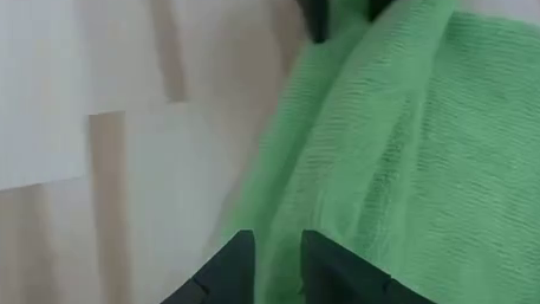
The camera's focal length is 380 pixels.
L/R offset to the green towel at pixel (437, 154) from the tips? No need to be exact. right 73 mm
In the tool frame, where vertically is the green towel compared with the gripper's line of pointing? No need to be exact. up 8 mm
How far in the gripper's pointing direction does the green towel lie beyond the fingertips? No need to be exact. around 60 mm
